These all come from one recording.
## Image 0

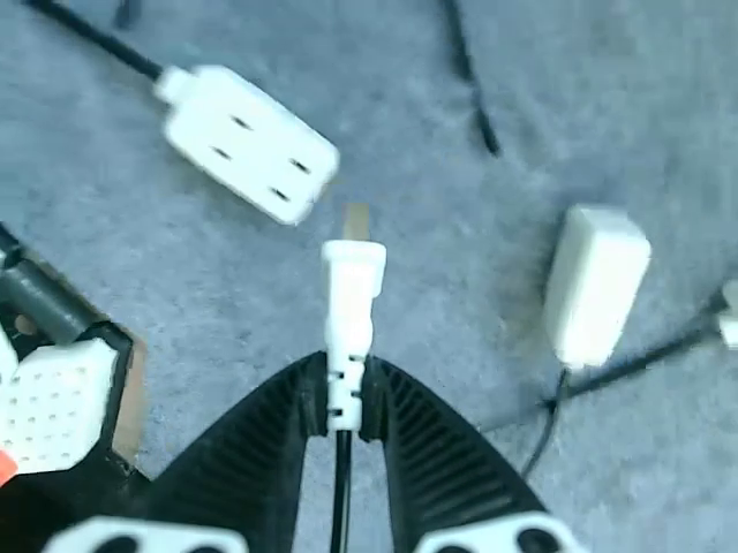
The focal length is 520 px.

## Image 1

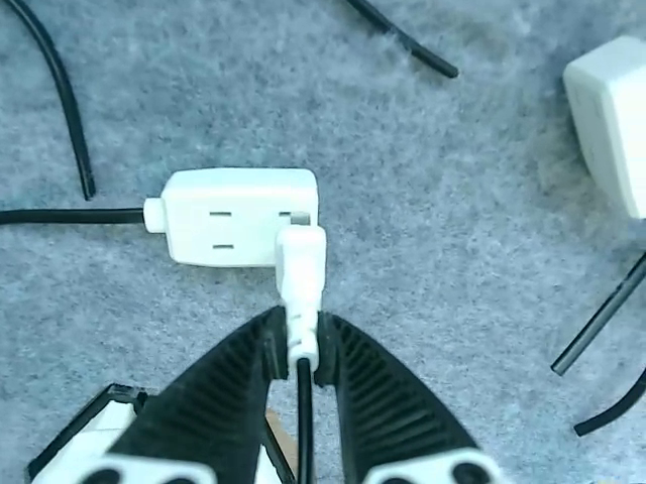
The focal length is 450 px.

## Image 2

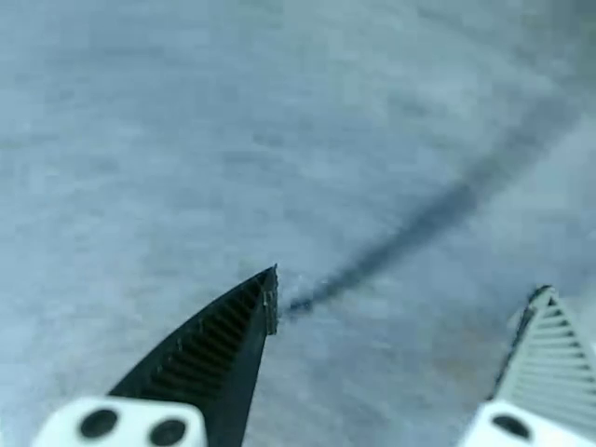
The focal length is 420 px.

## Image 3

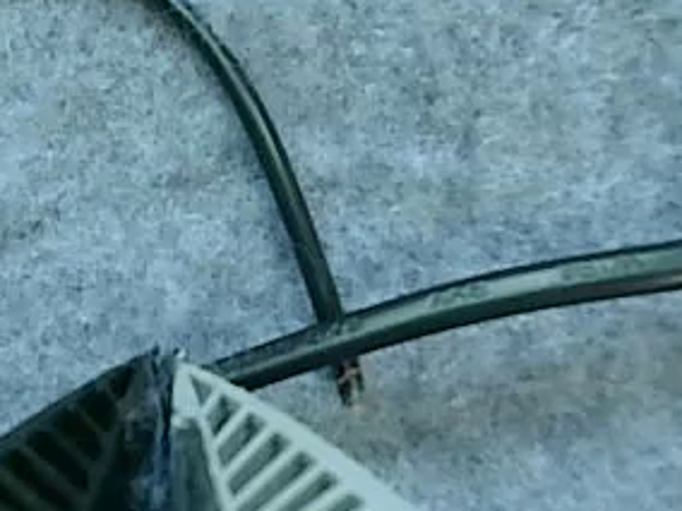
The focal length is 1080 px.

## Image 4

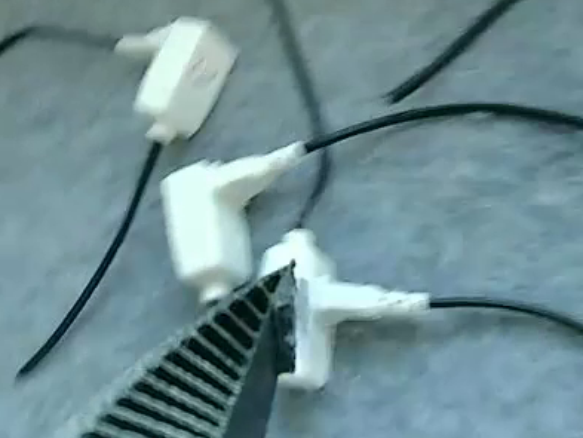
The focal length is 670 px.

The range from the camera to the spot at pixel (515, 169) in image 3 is five inches.
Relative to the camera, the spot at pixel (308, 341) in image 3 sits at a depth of five inches.
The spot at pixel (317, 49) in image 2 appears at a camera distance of five inches.
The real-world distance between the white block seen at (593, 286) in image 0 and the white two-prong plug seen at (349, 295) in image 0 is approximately three inches.
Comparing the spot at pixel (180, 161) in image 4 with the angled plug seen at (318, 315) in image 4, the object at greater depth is the spot at pixel (180, 161) in image 4.
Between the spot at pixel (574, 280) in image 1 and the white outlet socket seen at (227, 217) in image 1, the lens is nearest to the white outlet socket seen at (227, 217) in image 1.
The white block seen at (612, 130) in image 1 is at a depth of five inches.
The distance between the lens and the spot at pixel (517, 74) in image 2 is five inches.
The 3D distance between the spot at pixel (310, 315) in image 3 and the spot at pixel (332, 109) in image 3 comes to one inch.
